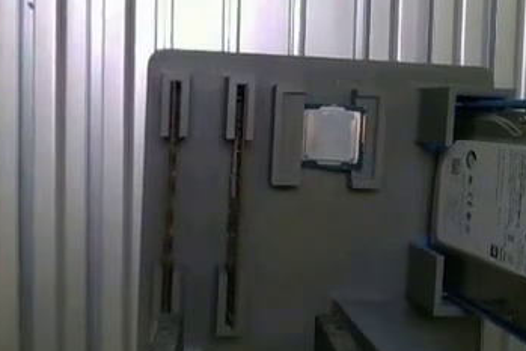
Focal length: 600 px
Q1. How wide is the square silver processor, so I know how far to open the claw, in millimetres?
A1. Roughly 32 millimetres.

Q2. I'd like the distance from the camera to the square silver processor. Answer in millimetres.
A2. The camera is 338 millimetres from the square silver processor.

